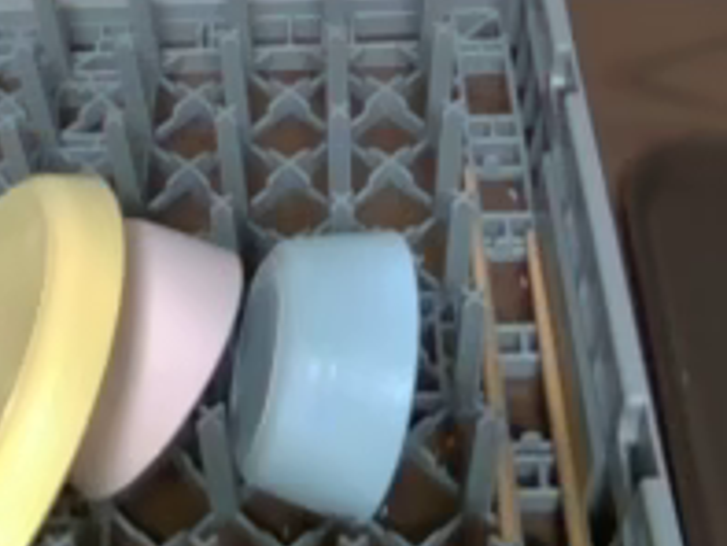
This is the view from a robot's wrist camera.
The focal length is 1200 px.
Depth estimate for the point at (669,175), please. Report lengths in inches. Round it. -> 26 inches.
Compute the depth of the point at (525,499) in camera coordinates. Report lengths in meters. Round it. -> 0.53 meters.
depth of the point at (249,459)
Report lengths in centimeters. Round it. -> 46 centimeters.
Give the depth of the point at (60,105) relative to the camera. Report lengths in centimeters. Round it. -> 67 centimeters.
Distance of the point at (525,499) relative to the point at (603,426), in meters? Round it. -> 0.06 meters.
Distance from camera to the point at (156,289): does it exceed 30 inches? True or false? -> False.
